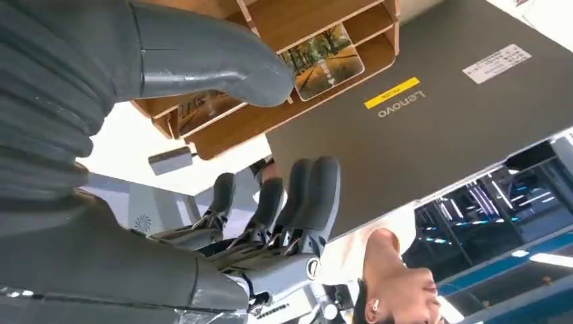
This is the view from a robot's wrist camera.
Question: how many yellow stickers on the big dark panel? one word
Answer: One

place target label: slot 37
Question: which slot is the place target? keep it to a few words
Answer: Slot 37

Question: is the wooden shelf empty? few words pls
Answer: No, it has something in it

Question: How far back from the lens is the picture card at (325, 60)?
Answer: ~22.7 centimetres.

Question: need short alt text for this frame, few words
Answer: Robot hand near wooden shelf and Lenovo panel

